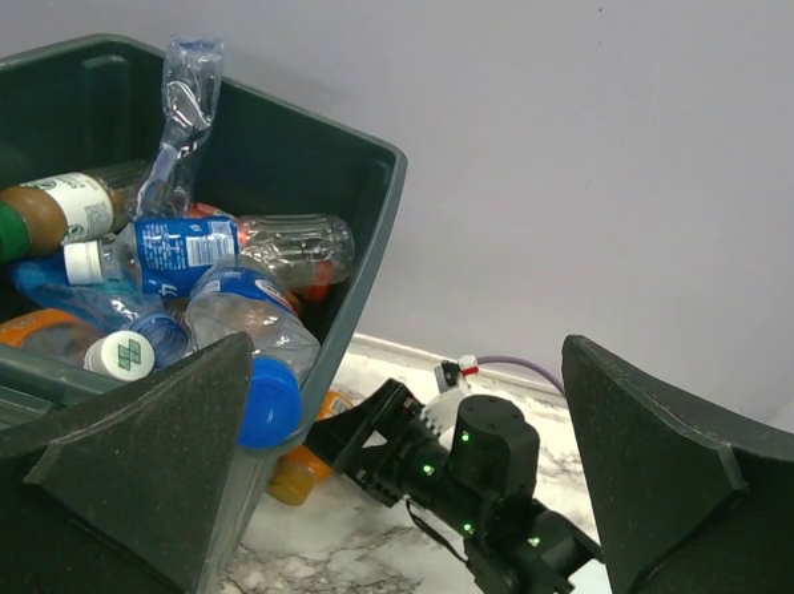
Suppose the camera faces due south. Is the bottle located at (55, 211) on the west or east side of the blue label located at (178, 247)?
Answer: east
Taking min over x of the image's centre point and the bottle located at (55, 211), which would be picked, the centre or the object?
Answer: the object
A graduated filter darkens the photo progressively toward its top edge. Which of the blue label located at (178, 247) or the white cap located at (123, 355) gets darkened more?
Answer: the blue label
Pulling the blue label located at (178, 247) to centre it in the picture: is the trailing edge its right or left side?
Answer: left
